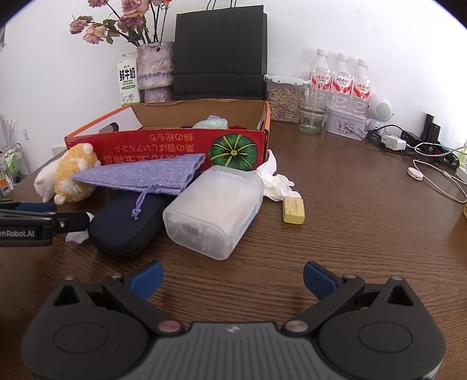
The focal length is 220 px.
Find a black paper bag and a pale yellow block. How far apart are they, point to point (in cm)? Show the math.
Black paper bag: at (221, 46), depth ≈ 43.9 cm
Pale yellow block: at (292, 206), depth ≈ 22.0 cm
Gap in the image plane ≈ 42.5 cm
Depth gap = 43.9 − 22.0 = 21.9 cm
Straight-line distance = √(gap in the image plane² + depth gap²) = √(42.5² + 21.9²) = 47.8 cm
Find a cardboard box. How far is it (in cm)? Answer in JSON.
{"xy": [135, 132], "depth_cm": 24.5}
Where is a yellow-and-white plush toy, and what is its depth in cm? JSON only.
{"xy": [67, 188], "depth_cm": 19.9}
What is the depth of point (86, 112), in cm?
74.9
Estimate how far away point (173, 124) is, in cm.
46.1
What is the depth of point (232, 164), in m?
0.262
